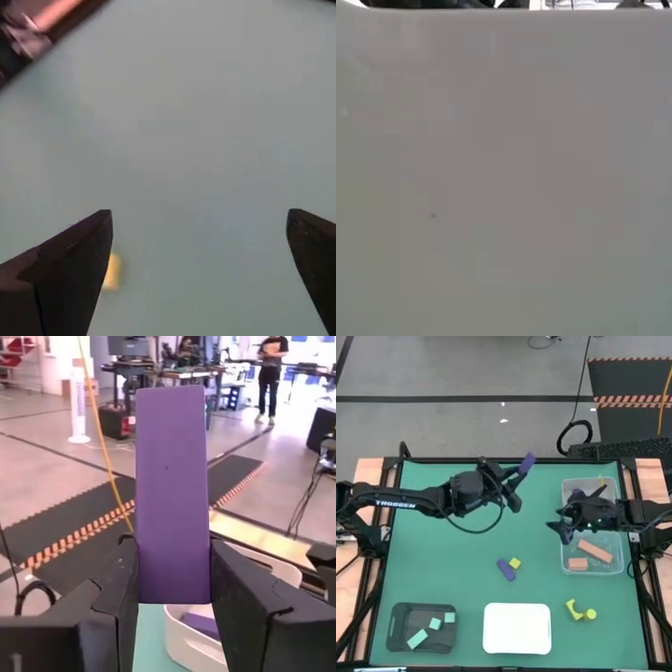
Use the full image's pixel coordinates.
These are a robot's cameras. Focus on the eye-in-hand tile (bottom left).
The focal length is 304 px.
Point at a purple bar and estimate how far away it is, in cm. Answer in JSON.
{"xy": [172, 495], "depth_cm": 10.3}
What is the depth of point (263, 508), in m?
2.493
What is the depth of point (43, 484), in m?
2.780
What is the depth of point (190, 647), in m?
0.350
